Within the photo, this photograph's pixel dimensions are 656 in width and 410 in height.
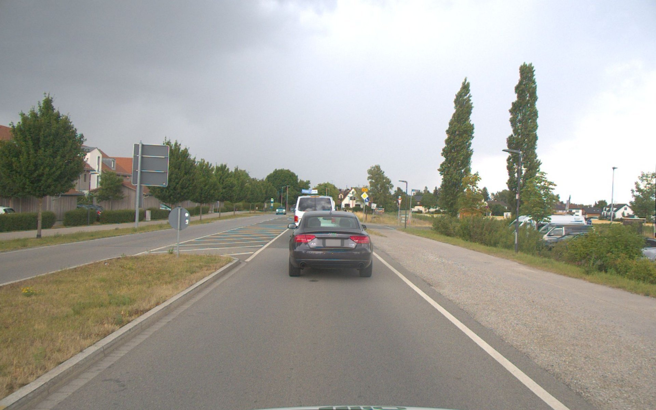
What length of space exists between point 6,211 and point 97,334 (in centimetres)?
3922

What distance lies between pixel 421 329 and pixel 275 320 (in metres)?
1.93

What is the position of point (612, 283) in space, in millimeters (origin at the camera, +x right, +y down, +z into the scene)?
(6888, 1912, 13598)

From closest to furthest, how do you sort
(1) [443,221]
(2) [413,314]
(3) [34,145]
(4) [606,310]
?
(2) [413,314] → (4) [606,310] → (3) [34,145] → (1) [443,221]

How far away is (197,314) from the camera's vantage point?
7659 mm

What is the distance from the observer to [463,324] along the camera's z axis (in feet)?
23.6

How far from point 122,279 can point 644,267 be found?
16294 millimetres

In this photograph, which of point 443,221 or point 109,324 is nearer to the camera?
point 109,324

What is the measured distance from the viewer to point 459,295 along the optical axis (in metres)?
10.1

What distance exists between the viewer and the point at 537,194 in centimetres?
3136

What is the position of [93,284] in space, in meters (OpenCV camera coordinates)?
(-4.27, 1.40, 9.84)

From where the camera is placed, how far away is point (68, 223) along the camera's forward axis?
43.8 metres

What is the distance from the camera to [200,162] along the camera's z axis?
6396 cm

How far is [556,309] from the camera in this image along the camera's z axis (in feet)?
30.8

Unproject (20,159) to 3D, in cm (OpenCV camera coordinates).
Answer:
(-1563, -201, 2754)

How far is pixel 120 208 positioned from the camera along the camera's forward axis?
64.2 m

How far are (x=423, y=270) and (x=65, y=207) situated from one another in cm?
4040

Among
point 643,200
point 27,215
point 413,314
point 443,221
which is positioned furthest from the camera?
point 643,200

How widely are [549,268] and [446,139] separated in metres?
44.0

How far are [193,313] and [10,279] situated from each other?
18.9ft

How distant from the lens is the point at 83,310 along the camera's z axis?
7303 millimetres

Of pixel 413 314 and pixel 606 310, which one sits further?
pixel 606 310

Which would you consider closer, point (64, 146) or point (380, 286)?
point (380, 286)
